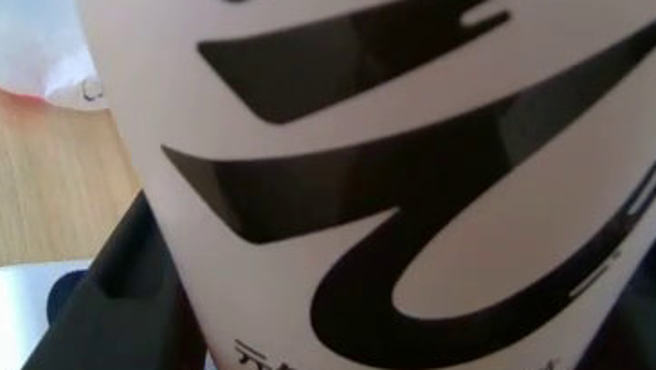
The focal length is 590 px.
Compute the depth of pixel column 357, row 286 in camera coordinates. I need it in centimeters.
6.2 cm from the camera.
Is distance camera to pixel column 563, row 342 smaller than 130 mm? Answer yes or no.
Yes
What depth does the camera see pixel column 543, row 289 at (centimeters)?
Pixel column 543, row 289 sits about 6.4 cm away.
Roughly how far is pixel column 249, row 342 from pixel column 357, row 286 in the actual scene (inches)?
Looks like 0.8 in.
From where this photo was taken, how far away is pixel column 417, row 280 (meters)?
0.061 m, roughly.
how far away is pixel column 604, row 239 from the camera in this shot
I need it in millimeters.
61 mm, roughly.
